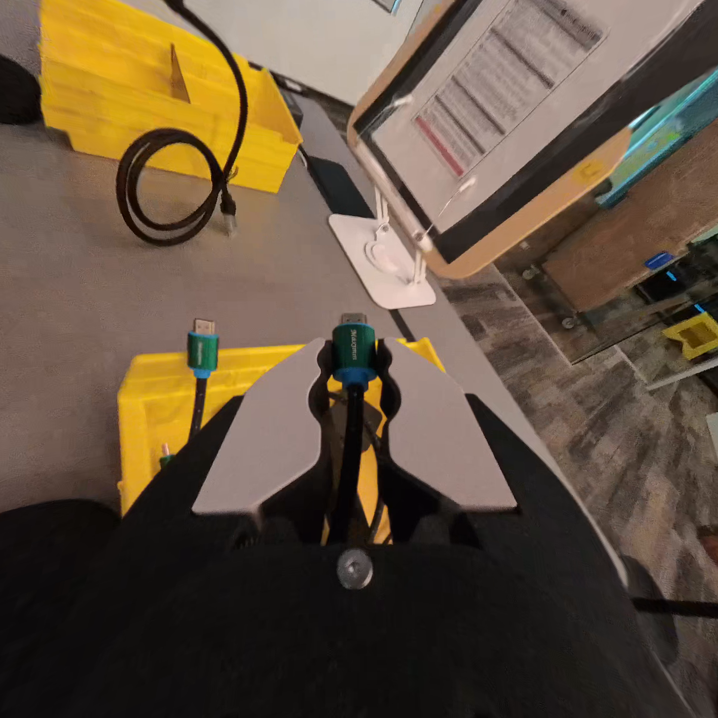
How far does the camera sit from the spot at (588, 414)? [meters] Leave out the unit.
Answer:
2.17
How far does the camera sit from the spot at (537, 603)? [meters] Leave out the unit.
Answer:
0.05
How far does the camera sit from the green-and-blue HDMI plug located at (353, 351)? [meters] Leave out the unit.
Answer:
0.13
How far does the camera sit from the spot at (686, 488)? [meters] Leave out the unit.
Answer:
2.30
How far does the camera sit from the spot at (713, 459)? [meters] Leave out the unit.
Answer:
2.87
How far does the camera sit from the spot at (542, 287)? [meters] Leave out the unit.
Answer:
3.13
